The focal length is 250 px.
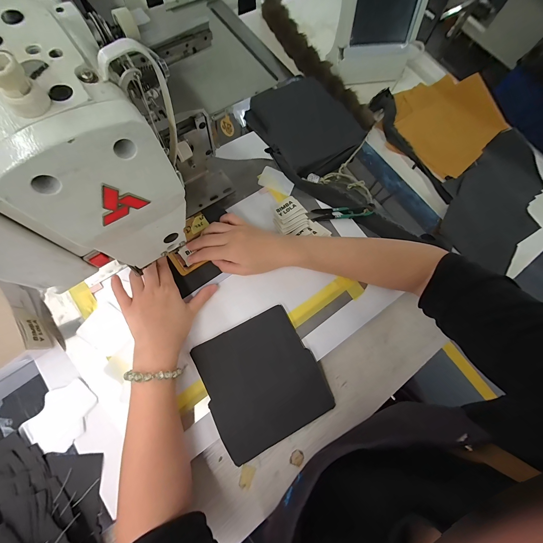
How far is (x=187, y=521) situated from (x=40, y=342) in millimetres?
279

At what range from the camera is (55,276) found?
0.719 ft

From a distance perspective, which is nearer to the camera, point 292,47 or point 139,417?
point 139,417

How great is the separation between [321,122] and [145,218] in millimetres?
310

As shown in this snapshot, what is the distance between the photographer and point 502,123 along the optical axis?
0.526m

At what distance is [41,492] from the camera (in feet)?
0.961

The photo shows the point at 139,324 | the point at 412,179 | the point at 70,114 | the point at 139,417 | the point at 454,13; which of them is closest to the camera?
the point at 70,114

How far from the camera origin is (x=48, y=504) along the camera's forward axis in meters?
0.289

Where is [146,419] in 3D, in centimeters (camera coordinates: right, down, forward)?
(-13.7, 16.3, 27.8)

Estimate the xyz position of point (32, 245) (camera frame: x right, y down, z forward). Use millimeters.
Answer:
(-174, -19, 183)

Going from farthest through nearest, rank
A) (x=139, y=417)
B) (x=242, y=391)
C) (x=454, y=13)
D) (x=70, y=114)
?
(x=454, y=13), (x=242, y=391), (x=139, y=417), (x=70, y=114)

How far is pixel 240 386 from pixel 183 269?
18.9cm

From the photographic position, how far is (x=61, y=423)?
317mm

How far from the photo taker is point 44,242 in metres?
0.191

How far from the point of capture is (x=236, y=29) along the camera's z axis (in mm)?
565

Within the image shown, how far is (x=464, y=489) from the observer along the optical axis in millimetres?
197

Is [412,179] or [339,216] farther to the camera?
[412,179]

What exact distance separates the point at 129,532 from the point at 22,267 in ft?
0.890

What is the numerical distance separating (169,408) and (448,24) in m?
2.677

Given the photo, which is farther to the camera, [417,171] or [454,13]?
[454,13]

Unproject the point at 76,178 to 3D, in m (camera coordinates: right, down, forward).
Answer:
(-0.122, -0.058, 0.158)

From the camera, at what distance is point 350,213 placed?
429 millimetres
